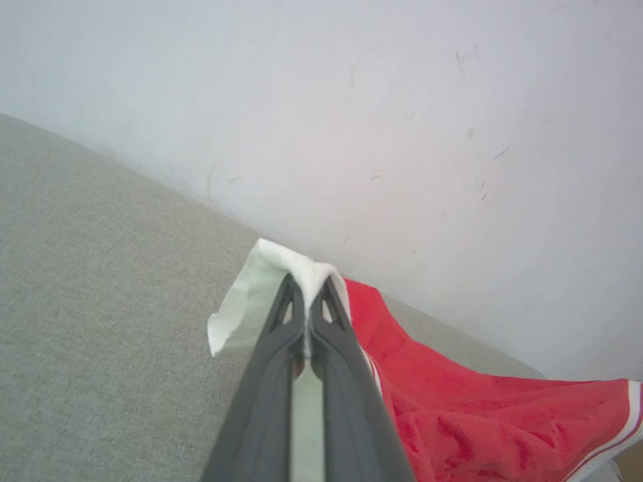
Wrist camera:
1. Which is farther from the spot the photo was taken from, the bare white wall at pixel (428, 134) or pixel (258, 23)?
the bare white wall at pixel (428, 134)
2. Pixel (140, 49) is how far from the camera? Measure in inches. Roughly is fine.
17 in
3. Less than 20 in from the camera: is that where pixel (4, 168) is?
yes
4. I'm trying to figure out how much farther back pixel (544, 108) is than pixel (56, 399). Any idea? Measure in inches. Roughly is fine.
12 in
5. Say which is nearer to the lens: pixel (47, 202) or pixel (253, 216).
pixel (47, 202)
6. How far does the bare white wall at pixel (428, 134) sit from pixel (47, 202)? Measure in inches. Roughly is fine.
19 in
